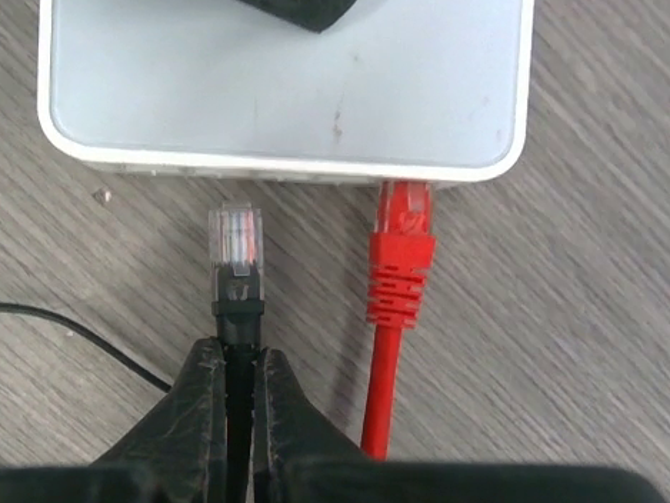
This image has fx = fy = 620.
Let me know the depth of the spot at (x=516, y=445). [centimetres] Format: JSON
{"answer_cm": 17}
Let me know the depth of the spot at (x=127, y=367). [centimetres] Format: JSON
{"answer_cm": 15}
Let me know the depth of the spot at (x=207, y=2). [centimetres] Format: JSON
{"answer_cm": 13}
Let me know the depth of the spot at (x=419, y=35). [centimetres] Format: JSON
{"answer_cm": 13}
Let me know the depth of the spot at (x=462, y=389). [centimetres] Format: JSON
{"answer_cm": 17}
